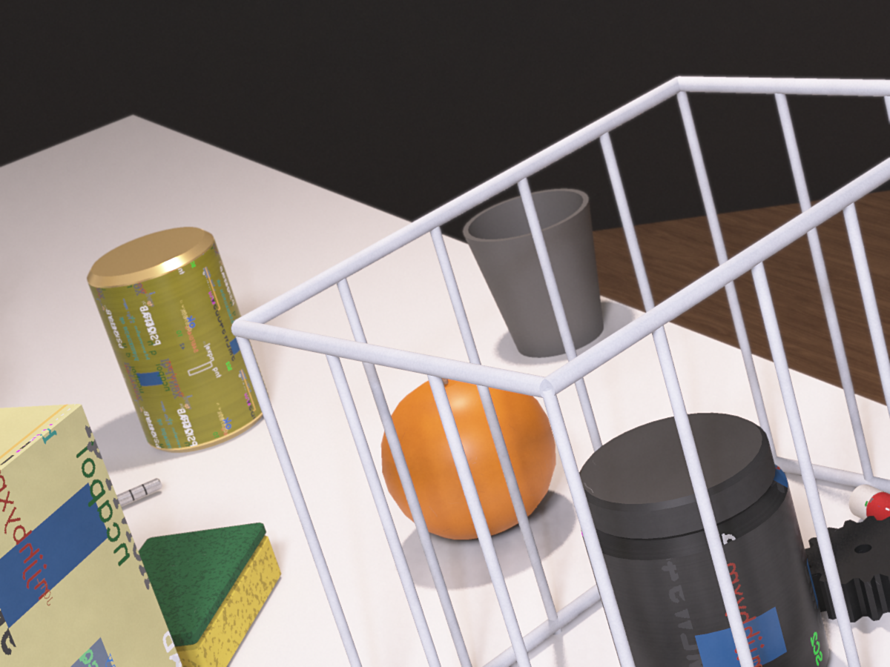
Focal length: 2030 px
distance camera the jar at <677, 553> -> roughly 71.1 cm
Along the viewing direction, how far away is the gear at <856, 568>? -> roughly 78.6 cm
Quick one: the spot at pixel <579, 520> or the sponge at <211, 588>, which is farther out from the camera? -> the sponge at <211, 588>
